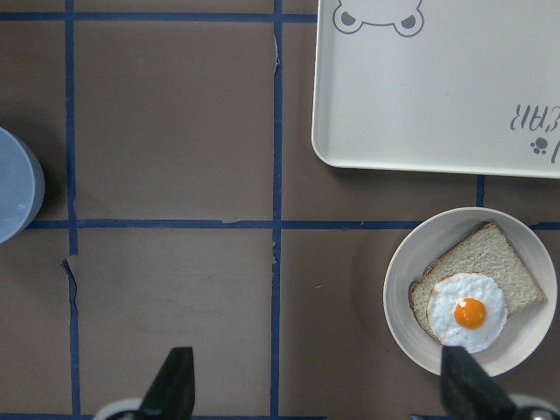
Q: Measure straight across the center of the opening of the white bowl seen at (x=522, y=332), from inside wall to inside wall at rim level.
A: 18.4 cm
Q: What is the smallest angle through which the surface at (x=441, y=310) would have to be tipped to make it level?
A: 10°
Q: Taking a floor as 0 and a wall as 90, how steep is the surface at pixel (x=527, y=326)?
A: 41°
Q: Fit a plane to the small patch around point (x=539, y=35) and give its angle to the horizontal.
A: 1°
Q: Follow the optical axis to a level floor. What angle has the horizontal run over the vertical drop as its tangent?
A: 3°
